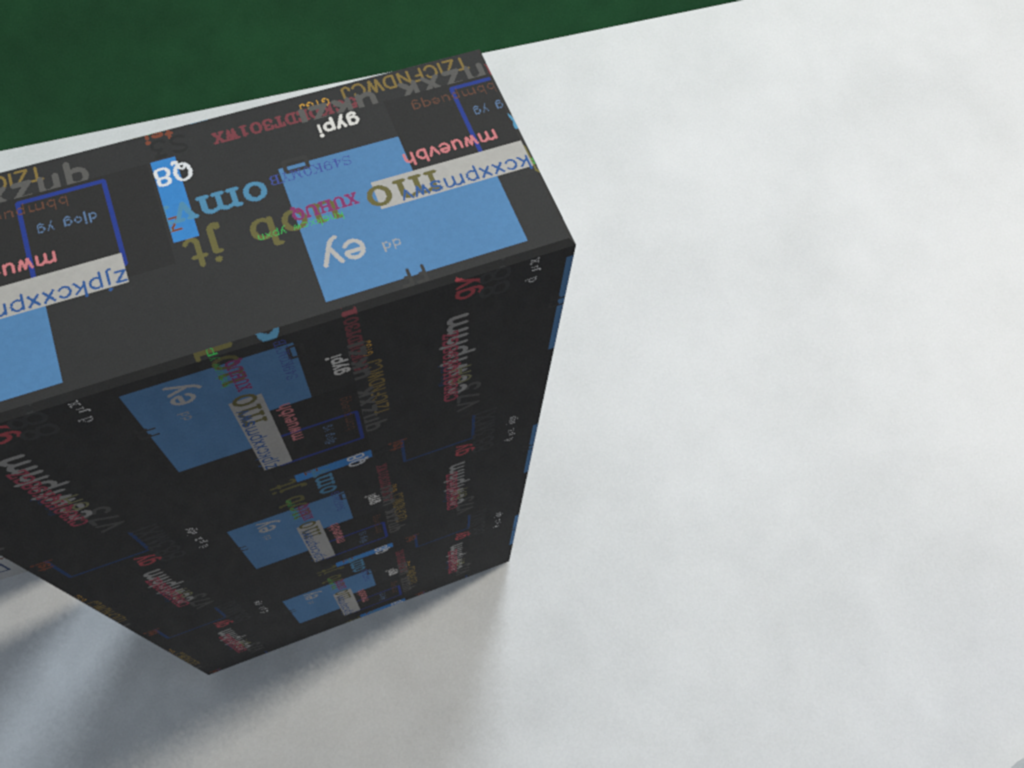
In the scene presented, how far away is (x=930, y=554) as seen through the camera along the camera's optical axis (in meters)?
0.277

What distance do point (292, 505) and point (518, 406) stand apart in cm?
4.3

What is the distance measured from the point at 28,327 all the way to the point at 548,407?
19.3 centimetres

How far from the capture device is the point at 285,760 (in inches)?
9.59

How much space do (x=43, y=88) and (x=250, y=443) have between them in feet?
1.100

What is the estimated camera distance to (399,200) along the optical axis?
120mm

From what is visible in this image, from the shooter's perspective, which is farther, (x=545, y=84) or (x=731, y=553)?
(x=545, y=84)

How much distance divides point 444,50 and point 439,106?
34.6 centimetres

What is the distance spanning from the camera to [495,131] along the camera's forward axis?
0.126 meters

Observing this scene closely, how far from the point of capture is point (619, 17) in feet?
1.533

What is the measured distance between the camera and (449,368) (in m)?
0.138

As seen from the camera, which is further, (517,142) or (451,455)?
(451,455)

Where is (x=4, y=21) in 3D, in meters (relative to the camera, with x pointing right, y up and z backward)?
(-0.197, 0.141, -0.363)

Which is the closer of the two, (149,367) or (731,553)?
(149,367)

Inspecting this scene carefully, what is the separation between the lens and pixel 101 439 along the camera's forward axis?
0.117m

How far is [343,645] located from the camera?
0.257m

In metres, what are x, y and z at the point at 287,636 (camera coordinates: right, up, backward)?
(-0.059, -0.067, -0.246)

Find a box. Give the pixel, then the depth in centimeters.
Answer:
(278, 359), 11.7 centimeters
